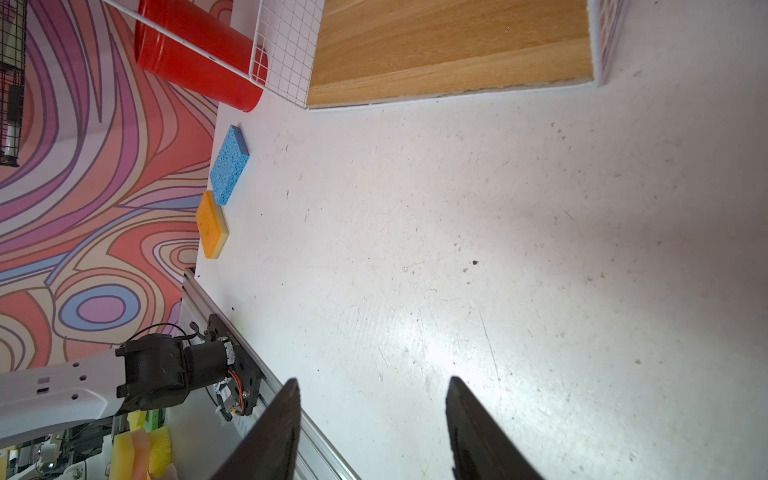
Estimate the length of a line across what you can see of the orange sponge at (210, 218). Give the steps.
Actual size ≈ 12.6 cm
Edge pixels: (204, 192), (219, 254)
Size in pixels = √((219 − 204)² + (254 − 192)²) = 64 px
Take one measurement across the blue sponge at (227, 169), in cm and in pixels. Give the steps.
Actual size ≈ 12.7 cm
Edge pixels: (215, 198), (242, 135)
Size in pixels = √((242 − 215)² + (198 − 135)²) = 69 px
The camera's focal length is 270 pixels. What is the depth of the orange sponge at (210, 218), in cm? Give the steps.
Depth = focal length × actual size ÷ size in pixels = 270 × 12.6 ÷ 64 = 53.2 cm
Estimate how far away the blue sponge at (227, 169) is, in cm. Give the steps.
Depth = focal length × actual size ÷ size in pixels = 270 × 12.7 ÷ 69 = 49.7 cm
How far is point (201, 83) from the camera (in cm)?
40.5
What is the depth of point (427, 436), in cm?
22.3
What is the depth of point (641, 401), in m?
0.144
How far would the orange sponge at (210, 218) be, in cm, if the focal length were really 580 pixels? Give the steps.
Depth = focal length × actual size ÷ size in pixels = 580 × 12.6 ÷ 64 = 114.2 cm
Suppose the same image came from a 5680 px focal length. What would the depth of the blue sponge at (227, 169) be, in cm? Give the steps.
Depth = focal length × actual size ÷ size in pixels = 5680 × 12.7 ÷ 69 = 1045.4 cm
